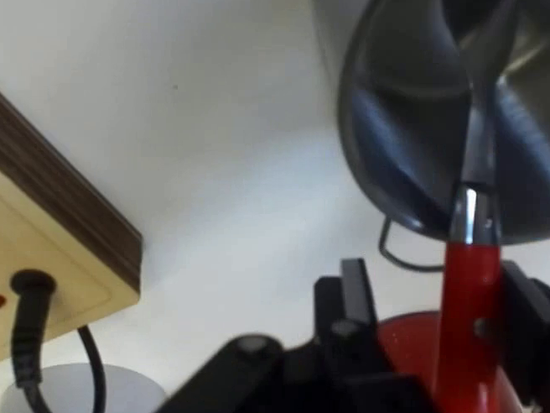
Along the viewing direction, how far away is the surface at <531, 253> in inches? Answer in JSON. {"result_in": 10.6}
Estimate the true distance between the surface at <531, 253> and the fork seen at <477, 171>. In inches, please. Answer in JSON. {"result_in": 5.3}
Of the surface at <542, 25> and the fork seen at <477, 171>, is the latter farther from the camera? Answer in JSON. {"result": false}
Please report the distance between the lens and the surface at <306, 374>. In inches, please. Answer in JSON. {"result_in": 4.7}
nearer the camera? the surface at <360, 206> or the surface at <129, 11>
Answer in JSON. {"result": "surface at <129, 11>"}
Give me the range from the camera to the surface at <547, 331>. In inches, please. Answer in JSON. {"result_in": 5.1}
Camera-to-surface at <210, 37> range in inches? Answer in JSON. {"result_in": 7.4}
